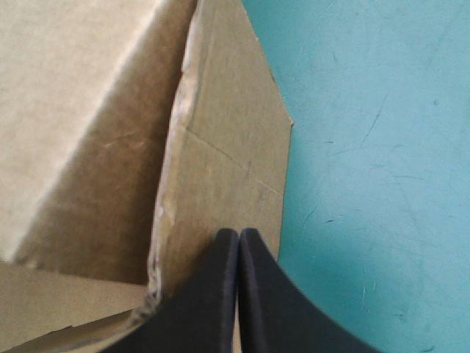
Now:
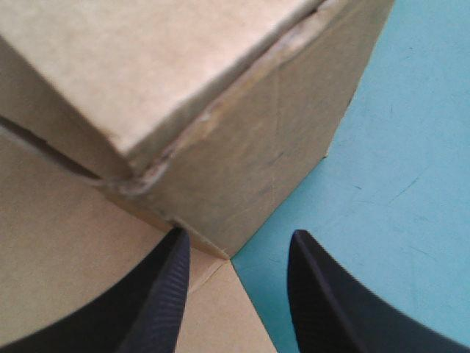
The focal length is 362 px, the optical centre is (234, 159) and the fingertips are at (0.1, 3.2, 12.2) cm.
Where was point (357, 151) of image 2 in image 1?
[317, 109]
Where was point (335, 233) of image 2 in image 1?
[325, 191]
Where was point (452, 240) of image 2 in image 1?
[431, 154]
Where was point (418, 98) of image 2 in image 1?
[355, 35]
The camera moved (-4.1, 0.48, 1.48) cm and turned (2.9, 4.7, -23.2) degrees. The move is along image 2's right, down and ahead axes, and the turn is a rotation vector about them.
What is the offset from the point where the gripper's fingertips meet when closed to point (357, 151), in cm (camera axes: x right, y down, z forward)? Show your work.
Match in image 1: (317, 109)
Lens distortion: small
Corrected for the turn = (317, 109) rotated by (-2.9, -4.7, 23.2) degrees = (296, 158)
Shift in x = 296 - 357 = -61 px
Pixels from centre = 296 - 234 = 62 px
Depth = (focal length * move right - pixels from centre * move ahead) / shift = (362 * (-4.1) - 62 * 1.48) / (-61) = (-1484.2 - 91.76) / (-61) = -1575.96 / (-61) = 25.8 cm
Right of the camera = (x - centre x) * depth / focal length = (357 - 234) * 25.8 / 362 = 8.8 cm
Down from the camera = (y - centre y) * depth / focal length = (151 - 159) * 25.8 / 362 = -0.6 cm
From the fingertips = (right, down, depth) - fingertips = (8.8, -0.6, 25.8) - (0.1, 3.2, 12.2) = (8.7, -3.8, 13.6) cm
Between the fingers? no
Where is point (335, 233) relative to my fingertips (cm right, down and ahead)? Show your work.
Match in image 1: (325, 191)
Lens distortion: small
Corrected for the turn = (325, 191) rotated by (-2.9, -4.7, 23.2) degrees = (272, 236)
Shift in x = 272 - 335 = -63 px
Pixels from centre = 272 - 234 = 38 px
Depth = (focal length * move right - pixels from centre * move ahead) / shift = (362 * (-4.1) - 38 * 1.48) / (-63) = (-1484.2 - 56.24) / (-63) = -1540.44 / (-63) = 24.5 cm
Right of the camera = (x - centre x) * depth / focal length = (335 - 234) * 24.5 / 362 = 6.8 cm
Down from the camera = (y - centre y) * depth / focal length = (233 - 159) * 24.5 / 362 = 5.0 cm
From the fingertips = (right, down, depth) - fingertips = (6.8, 5.0, 24.5) - (0.1, 3.2, 12.2) = (6.7, 1.8, 12.3) cm
Between the fingers? no
